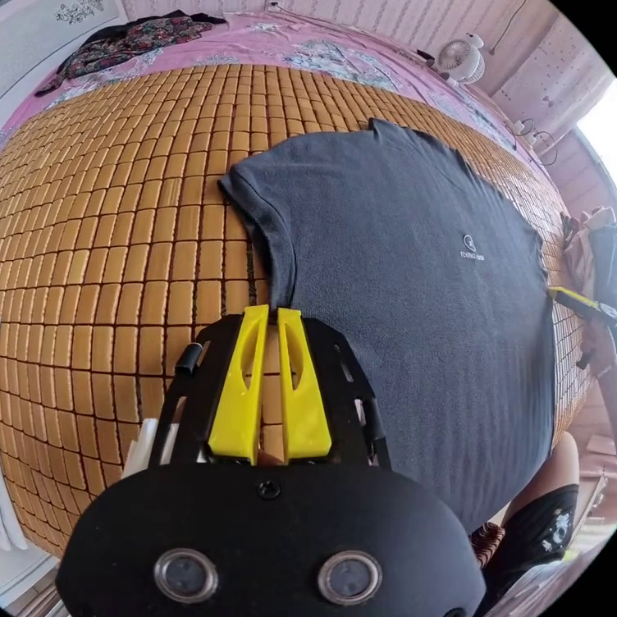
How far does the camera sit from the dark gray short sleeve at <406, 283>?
225 millimeters
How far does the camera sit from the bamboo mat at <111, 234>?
166 millimeters
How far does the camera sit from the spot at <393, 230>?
240 millimeters
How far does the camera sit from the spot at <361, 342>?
194 millimeters
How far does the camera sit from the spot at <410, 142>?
308 millimeters
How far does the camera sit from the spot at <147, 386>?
143 millimeters
